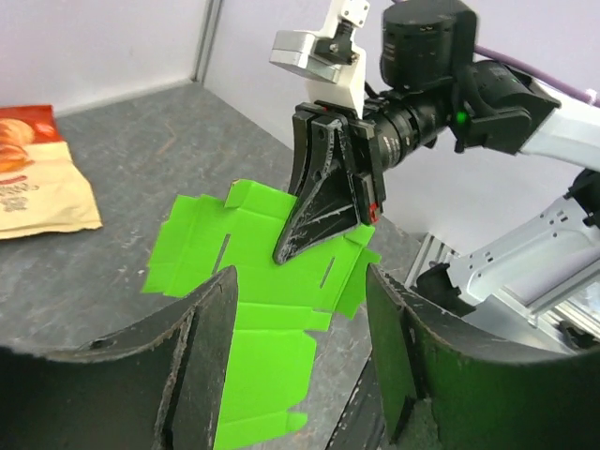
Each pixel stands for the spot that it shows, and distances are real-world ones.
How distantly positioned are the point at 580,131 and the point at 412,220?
0.558m

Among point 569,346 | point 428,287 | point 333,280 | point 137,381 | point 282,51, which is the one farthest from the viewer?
point 569,346

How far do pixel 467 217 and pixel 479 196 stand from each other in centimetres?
5.8

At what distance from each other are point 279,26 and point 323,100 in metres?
0.630

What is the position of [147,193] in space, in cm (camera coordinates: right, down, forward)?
(-27.3, -5.6, 63.3)

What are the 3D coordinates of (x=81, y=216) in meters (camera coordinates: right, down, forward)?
(-0.326, -0.014, 0.528)

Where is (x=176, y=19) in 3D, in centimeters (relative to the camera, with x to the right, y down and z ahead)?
(-28.5, -45.7, 80.4)

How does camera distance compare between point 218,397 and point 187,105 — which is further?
point 187,105

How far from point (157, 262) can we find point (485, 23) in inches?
26.62

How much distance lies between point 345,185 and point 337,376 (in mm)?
358

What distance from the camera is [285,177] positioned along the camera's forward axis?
819 millimetres

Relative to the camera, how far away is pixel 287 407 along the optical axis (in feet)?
1.152

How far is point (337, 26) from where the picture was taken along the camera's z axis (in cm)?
24.0

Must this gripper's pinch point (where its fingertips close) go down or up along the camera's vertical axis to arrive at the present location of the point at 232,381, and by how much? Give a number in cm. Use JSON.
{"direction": "down", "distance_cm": 10.9}

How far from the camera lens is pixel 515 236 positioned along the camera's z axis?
51.1 cm

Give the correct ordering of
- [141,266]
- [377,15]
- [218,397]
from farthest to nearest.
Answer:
[377,15] → [141,266] → [218,397]

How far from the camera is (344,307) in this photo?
37.2 cm

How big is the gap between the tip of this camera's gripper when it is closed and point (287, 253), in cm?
15.8

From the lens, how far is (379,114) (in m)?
0.307

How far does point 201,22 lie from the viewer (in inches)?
34.51

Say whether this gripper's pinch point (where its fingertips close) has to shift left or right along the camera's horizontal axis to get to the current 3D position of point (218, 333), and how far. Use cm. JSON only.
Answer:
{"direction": "left", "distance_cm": 2.5}

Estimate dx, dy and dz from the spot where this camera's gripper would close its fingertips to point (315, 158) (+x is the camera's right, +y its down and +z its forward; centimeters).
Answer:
(1.0, -7.2, 13.7)

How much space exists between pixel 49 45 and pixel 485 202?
875 mm

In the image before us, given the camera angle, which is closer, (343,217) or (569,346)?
(343,217)

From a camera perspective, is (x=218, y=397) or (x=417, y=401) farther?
(x=218, y=397)

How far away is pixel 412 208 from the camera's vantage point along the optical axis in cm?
87.4

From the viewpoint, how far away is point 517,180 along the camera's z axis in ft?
2.420
